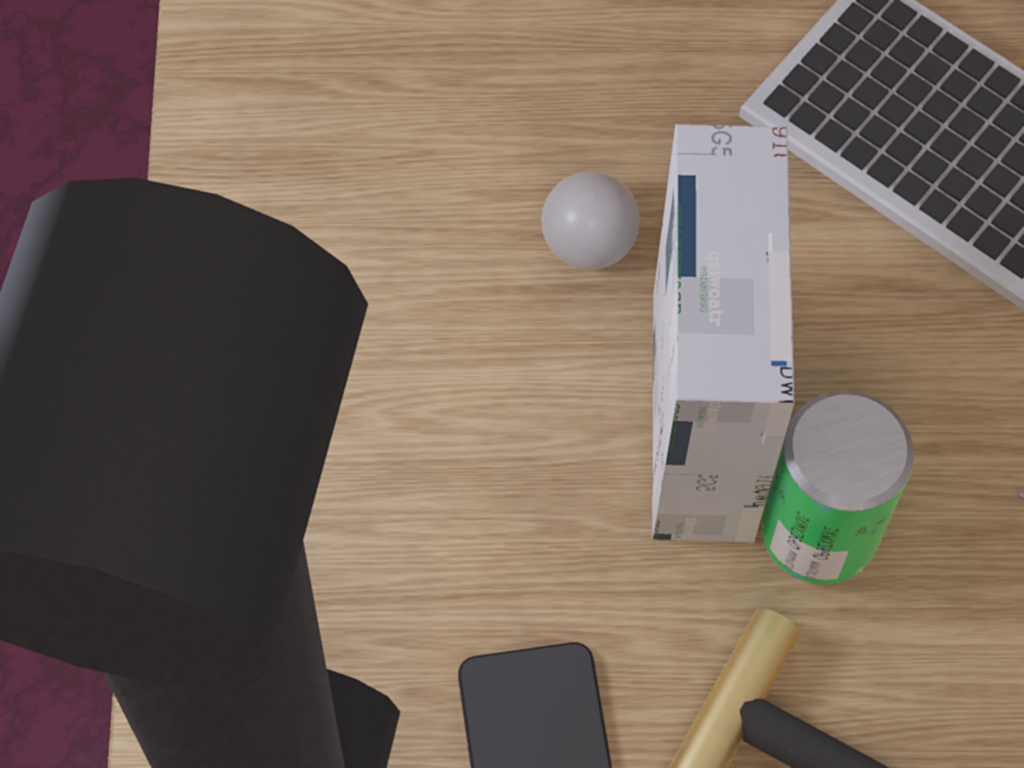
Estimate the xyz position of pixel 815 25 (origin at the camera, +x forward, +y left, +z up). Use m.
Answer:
(1.352, -0.186, 0.220)

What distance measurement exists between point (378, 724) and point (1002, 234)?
51.9 cm

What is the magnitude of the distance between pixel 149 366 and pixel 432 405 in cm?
70.5

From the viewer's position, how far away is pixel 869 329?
4.204ft

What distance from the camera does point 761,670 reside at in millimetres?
1171

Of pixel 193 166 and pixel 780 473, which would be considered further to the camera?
pixel 193 166

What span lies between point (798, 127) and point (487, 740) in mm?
417

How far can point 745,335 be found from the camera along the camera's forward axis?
3.494ft

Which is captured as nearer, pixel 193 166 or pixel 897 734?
pixel 897 734

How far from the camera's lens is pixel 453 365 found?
1.27 meters

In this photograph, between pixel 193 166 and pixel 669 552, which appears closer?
pixel 669 552

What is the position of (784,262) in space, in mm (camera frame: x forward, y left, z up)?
(1081, -134, 60)

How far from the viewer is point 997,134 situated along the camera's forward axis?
4.316 feet

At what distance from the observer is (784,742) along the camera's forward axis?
3.793 ft

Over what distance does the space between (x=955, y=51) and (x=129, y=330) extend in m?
0.88

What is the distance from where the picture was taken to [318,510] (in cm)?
123.5

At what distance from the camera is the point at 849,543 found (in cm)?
115.4

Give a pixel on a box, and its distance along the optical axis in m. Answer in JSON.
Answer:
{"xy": [721, 332], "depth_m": 1.066}
